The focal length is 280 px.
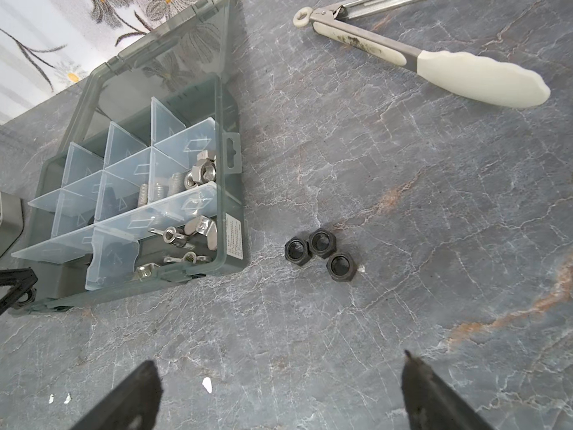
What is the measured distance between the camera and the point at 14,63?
53.7cm

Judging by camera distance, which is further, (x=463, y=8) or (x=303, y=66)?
(x=303, y=66)

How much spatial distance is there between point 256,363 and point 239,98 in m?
0.271

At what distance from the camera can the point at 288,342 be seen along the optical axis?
22.6 cm

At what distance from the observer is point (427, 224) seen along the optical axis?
21.2cm

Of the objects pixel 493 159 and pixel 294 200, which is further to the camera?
pixel 294 200

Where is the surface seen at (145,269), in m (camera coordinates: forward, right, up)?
(0.284, -0.145, -0.053)

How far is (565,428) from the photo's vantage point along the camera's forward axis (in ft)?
0.505

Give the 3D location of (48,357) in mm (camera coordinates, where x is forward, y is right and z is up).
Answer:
(334, -293, -163)

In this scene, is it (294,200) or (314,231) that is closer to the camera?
(314,231)

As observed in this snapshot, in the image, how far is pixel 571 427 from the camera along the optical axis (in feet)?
0.502

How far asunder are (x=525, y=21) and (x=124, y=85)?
0.512 meters

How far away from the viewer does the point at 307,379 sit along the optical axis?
0.212m

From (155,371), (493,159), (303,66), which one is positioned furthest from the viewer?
(303,66)

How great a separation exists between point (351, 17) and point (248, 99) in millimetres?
134

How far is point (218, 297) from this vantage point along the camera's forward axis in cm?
26.4

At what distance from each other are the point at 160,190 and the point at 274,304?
0.153 meters

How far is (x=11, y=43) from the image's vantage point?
50.4 centimetres

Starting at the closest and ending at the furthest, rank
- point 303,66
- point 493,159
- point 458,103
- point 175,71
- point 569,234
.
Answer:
point 569,234
point 493,159
point 458,103
point 303,66
point 175,71

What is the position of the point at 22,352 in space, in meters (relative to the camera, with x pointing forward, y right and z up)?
(0.357, -0.347, -0.169)

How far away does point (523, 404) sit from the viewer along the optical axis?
0.163 m

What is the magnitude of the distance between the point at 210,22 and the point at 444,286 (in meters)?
0.433

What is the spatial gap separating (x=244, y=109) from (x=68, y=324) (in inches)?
12.91
